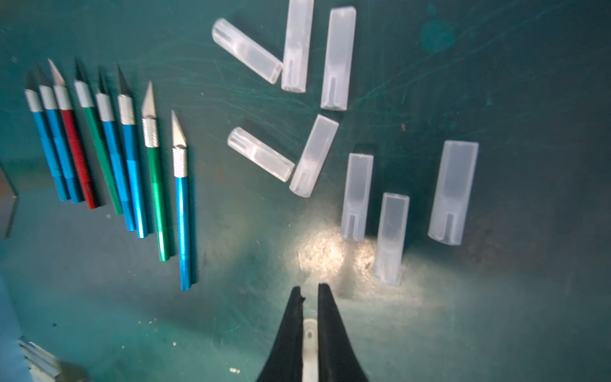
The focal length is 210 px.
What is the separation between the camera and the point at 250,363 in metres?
0.177

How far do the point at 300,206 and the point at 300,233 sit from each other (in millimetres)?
17

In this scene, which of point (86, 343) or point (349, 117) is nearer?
point (349, 117)

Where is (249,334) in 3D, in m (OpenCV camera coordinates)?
(-0.045, 0.115, 0.171)

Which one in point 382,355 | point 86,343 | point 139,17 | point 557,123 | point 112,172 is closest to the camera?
point 557,123

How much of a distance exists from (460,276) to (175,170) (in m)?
0.187

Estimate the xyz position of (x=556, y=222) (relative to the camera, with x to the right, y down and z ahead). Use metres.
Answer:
(0.100, 0.016, 0.086)

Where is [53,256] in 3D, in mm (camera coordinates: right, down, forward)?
(-353, 100, 300)

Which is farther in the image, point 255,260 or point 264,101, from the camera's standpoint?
point 255,260

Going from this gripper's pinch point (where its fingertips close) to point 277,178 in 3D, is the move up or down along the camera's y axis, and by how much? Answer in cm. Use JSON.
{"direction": "up", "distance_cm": 5.1}

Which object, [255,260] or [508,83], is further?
[255,260]

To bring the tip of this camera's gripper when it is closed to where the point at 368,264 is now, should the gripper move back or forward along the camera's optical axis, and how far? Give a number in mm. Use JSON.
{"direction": "forward", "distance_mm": 25}

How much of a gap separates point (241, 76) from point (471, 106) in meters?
0.118

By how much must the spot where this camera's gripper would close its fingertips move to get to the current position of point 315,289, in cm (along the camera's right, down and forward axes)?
(0.6, 1.5, 4.2)

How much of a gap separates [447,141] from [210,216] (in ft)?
0.511

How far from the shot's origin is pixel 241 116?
134 millimetres

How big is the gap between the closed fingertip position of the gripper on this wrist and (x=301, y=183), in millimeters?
56

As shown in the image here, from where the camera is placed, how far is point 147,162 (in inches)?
7.10

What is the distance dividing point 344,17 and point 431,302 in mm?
137

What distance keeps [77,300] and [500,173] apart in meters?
0.473

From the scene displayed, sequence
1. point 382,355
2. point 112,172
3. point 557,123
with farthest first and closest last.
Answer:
point 112,172 > point 382,355 > point 557,123

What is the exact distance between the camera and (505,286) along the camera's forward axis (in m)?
0.097

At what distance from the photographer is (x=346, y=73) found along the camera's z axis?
10.0 centimetres

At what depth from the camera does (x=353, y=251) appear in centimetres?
12.2

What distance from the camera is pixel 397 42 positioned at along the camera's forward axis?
95 millimetres

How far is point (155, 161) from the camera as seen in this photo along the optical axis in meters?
0.169

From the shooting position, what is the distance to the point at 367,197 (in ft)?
0.363
